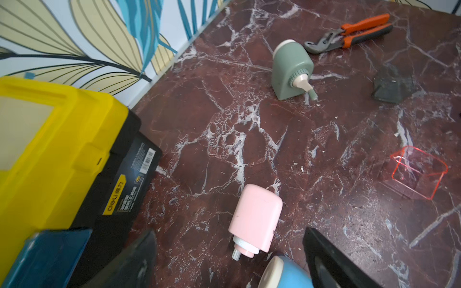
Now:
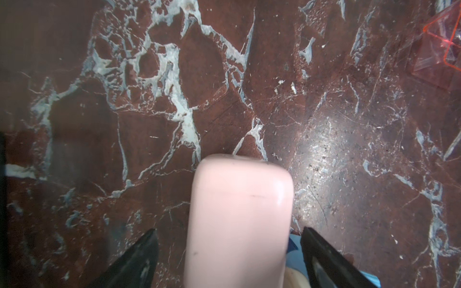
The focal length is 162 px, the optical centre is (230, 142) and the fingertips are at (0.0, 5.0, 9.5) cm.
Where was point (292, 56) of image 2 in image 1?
[304, 152]
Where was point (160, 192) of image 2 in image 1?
[217, 202]
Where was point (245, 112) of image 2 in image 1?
[272, 174]
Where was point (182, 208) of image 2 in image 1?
[225, 214]
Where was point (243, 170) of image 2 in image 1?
[263, 192]
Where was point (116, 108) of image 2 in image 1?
[209, 154]
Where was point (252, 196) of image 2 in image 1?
[264, 201]
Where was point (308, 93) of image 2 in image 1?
[311, 174]
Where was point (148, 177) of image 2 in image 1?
[214, 191]
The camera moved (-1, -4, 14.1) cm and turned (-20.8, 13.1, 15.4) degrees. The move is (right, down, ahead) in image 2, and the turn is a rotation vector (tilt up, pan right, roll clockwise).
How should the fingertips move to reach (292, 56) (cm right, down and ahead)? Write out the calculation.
Same point in image 1: (304, 152)
Lens distortion: small
With the camera's turn undone = (304, 152) rotated by (20.8, -13.1, -15.4) degrees = (258, 78)
Parallax in x = 258 - 292 = -34 px
Pixels from centre = 258 - 230 = 28 px
Depth = (focal length * move right - pixels from centre * move ahead) / parallax = (162 * (-1) - 28 * 14.1) / (-34) = (-162 - 394.8) / (-34) = -556.8 / (-34) = 16.4 cm
Right of the camera ~ 6.3 cm
Down from the camera ~ -8.2 cm
Offset = (right, down, depth) - fingertips = (6.3, -8.2, 16.4) - (0.0, 5.0, 9.5) = (6.3, -13.2, 6.9) cm
Between the fingers? no
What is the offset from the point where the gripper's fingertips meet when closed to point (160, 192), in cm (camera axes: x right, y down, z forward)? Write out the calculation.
Same point in image 1: (217, 202)
Lens distortion: small, but non-square pixels can throw off triangulation
Depth ~ 15.4 cm
Right of the camera ~ -6.6 cm
Down from the camera ~ 4.4 cm
Offset = (right, down, depth) - fingertips = (-6.6, 4.4, 15.4) - (0.0, 5.0, 9.5) = (-6.6, -0.6, 5.9) cm
Between the fingers? no
